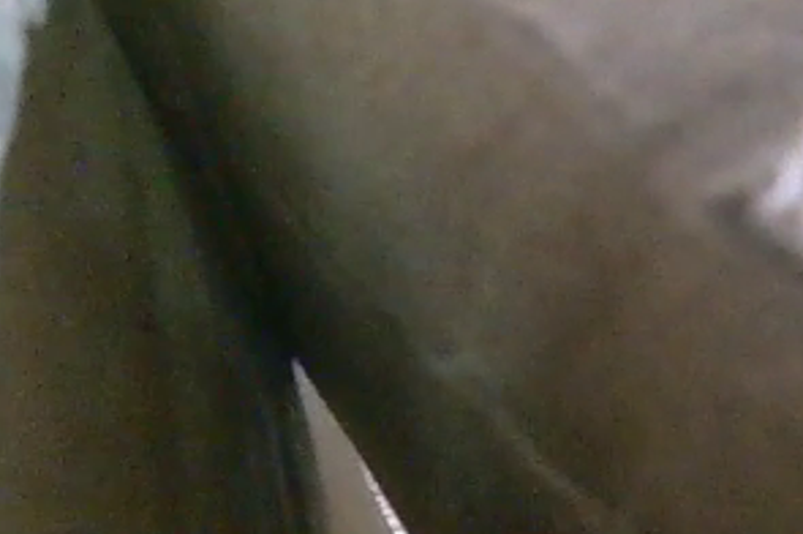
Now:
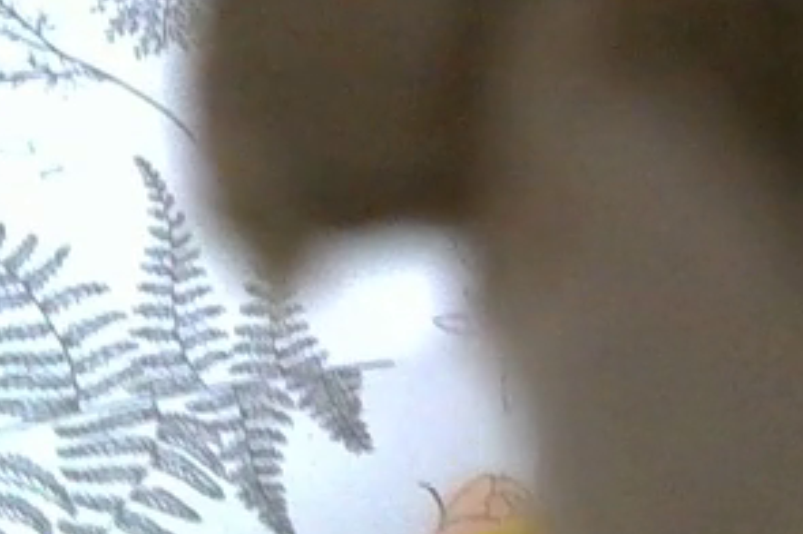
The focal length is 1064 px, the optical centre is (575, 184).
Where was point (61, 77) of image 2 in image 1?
out of view
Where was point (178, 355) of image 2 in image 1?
out of view
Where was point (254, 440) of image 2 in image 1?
out of view
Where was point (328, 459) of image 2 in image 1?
out of view
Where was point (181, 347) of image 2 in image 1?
out of view
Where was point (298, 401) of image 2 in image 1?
out of view
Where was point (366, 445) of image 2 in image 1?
out of view
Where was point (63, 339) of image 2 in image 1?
out of view
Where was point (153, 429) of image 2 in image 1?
out of view
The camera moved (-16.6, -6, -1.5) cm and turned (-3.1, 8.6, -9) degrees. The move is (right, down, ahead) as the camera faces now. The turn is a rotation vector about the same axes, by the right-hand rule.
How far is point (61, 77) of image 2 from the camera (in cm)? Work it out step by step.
In image 1: out of view, so can't triangulate
Depth by eye ≈ 20.7 cm
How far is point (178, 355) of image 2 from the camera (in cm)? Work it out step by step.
In image 1: out of view, so can't triangulate
Depth by eye ≈ 18.6 cm
